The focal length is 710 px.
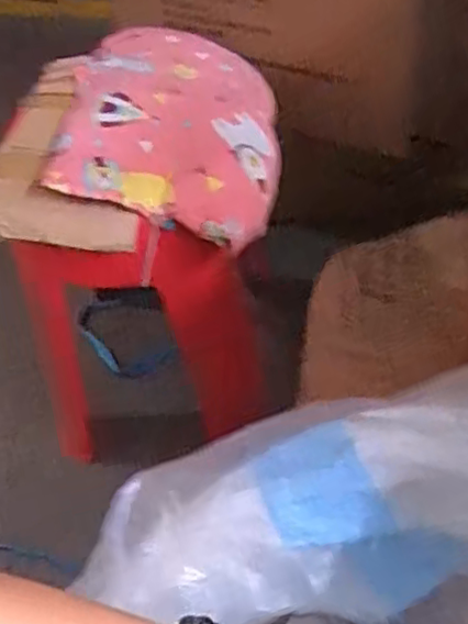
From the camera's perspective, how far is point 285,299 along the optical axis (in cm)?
137.0

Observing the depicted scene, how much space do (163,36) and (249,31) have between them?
6.97 inches

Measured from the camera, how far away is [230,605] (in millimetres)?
456

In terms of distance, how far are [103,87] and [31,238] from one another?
227 millimetres

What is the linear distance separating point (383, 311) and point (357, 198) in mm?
274

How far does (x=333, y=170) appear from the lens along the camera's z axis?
1230mm

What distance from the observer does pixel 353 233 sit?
1334 mm

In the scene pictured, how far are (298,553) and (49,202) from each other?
0.450 meters

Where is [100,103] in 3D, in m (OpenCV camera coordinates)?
(-0.157, -0.245, 0.827)

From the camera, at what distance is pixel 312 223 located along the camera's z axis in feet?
4.305

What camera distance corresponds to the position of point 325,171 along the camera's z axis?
123.4 centimetres

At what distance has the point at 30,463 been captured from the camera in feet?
4.332

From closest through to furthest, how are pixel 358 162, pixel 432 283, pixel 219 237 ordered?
pixel 219 237 → pixel 432 283 → pixel 358 162

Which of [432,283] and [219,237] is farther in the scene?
[432,283]

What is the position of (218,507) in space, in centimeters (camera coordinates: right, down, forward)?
(-1.1, 13.1, 48.1)

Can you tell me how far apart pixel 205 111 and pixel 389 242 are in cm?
44.5

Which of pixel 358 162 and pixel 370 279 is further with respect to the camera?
pixel 358 162

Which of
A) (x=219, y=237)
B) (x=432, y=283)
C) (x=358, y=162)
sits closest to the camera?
(x=219, y=237)

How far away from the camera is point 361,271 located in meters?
1.111

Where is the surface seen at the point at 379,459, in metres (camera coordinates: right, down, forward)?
(0.094, 0.095, 0.459)

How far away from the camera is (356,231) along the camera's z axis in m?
1.332

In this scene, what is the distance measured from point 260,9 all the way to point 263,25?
0.097 ft

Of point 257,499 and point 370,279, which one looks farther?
point 370,279
